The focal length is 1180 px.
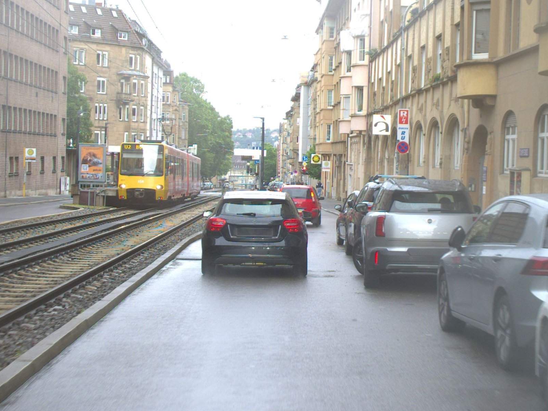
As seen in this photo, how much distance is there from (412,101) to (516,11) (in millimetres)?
23321

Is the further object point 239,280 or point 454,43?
point 454,43

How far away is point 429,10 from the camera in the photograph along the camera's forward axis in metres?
50.0

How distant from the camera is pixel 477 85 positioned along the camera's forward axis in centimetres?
3377

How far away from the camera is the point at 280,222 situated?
18.8 m

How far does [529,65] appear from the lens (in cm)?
3041

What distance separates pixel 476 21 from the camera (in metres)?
33.7

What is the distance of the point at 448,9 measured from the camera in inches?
1750

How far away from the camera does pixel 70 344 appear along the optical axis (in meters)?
10.5

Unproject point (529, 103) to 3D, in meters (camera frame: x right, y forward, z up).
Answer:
(6.57, 30.28, 2.61)

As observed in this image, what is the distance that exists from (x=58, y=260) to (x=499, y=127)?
15947 mm

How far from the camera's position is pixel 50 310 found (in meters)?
13.9

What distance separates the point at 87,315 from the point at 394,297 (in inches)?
216

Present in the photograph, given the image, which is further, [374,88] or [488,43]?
[374,88]

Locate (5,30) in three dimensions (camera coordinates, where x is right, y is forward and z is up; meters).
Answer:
(-16.30, 71.38, 10.58)

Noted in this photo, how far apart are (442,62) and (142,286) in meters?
31.4

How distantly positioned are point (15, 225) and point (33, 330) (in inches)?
940

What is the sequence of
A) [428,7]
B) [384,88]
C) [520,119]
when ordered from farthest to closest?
[384,88], [428,7], [520,119]

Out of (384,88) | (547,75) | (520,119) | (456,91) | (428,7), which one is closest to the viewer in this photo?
(547,75)

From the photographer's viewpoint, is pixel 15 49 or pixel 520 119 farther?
pixel 15 49

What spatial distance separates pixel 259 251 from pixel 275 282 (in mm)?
552

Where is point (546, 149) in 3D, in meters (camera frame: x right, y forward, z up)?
(6.59, 28.48, 1.35)

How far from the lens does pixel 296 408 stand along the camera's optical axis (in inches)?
319
